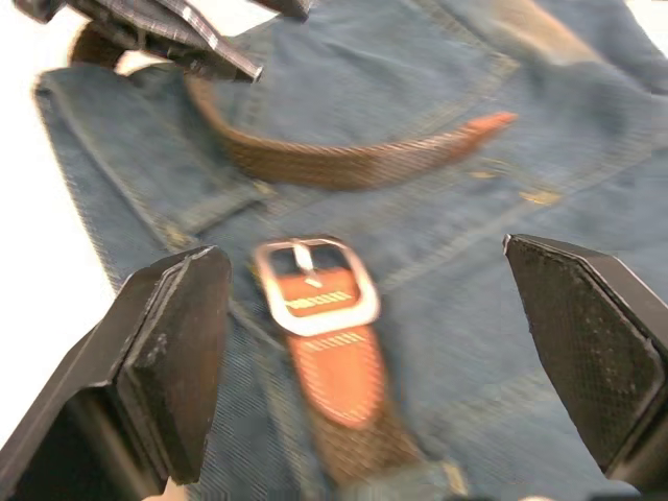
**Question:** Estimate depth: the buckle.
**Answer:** 6.2 inches.

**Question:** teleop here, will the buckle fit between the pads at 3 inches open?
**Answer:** Yep.

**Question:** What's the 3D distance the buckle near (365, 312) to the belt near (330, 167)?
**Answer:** 2.9 inches.

